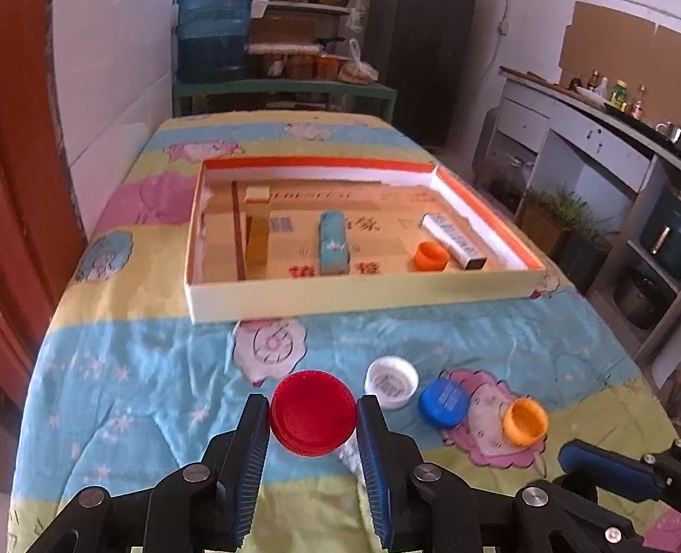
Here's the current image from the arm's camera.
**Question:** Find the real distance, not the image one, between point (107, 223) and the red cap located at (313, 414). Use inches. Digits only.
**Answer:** 12.6

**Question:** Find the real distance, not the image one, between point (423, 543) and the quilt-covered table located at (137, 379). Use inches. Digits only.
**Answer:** 7.3

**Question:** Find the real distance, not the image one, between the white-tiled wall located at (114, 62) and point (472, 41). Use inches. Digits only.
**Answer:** 102.4

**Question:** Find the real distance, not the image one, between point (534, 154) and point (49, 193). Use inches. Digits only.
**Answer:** 69.6

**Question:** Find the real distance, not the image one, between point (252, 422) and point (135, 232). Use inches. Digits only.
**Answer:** 10.9

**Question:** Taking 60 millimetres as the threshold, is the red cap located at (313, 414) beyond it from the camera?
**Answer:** Yes.

